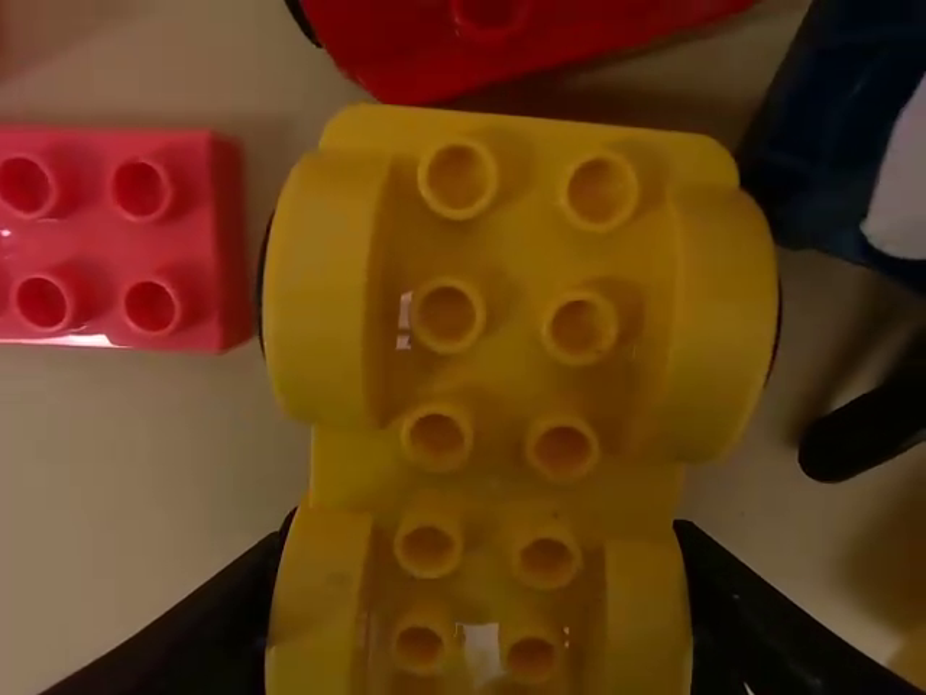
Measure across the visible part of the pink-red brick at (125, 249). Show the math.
True span ≈ 3.1 cm
Edges: (125, 129), (125, 348)
Apparent span = 348 − 129 = 219 px
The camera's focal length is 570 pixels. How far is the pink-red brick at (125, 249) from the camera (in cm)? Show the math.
Depth = focal length × true span / apparent span = 570 × 3.1 / 219 = 8.1 cm
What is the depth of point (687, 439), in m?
0.065
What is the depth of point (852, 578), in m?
0.102
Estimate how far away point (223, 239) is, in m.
0.084
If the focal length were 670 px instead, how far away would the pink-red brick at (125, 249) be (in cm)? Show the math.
Depth = focal length × true span / apparent span = 670 × 3.1 / 219 = 9.5 cm
